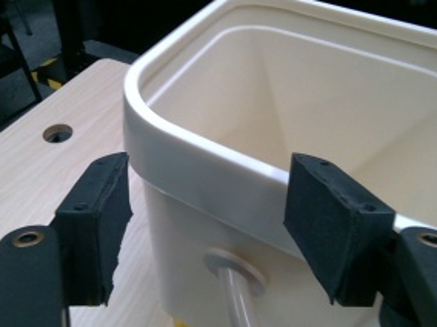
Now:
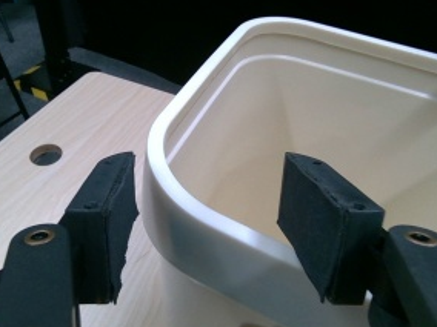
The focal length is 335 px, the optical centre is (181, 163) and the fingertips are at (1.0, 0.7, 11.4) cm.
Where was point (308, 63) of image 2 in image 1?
[286, 33]
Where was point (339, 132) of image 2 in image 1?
[315, 97]
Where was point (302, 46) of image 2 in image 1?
[279, 17]
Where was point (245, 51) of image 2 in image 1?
[225, 22]
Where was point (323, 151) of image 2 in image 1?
[304, 117]
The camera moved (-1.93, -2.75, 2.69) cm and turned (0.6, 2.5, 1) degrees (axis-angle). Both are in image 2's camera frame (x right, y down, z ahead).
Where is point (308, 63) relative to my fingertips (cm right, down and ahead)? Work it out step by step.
In image 1: (286, 33)
Lens distortion: small
Corrected for the turn = (286, 33) rotated by (-0.6, -2.5, -1) degrees = (268, 37)
Parallax in x = 268 - 308 = -40 px
Pixels from centre = 268 - 181 = 87 px
Depth = (focal length * move right - pixels from centre * move ahead) / parallax = (335 * (-1.93) - 87 * 2.69) / (-40) = (-646.55 - 234.03) / (-40) = -880.58 / (-40) = 22.0 cm
Right of the camera = (x - centre x) * depth / focal length = (308 - 181) * 22.0 / 335 = 8.3 cm
Down from the camera = (y - centre y) * depth / focal length = (63 - 163) * 22.0 / 335 = -6.6 cm
From the fingertips = (right, down, depth) - fingertips = (8.3, -6.6, 22.0) - (1.0, 0.7, 11.4) = (7.3, -7.3, 10.6) cm
Would the fingertips close on that exact spot? no
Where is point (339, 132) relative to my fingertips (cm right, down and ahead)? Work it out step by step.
In image 1: (315, 97)
Lens distortion: small
Corrected for the turn = (315, 97) rotated by (-0.6, -2.5, -1) degrees = (297, 100)
Parallax in x = 297 - 339 = -42 px
Pixels from centre = 297 - 181 = 116 px
Depth = (focal length * move right - pixels from centre * move ahead) / parallax = (335 * (-1.93) - 116 * 2.69) / (-42) = (-646.55 - 312.04) / (-42) = -958.59 / (-42) = 22.8 cm
Right of the camera = (x - centre x) * depth / focal length = (339 - 181) * 22.8 / 335 = 10.8 cm
Down from the camera = (y - centre y) * depth / focal length = (132 - 163) * 22.8 / 335 = -2.1 cm
From the fingertips = (right, down, depth) - fingertips = (10.8, -2.1, 22.8) - (1.0, 0.7, 11.4) = (9.8, -2.8, 11.4) cm
Would the fingertips close on that exact spot? no
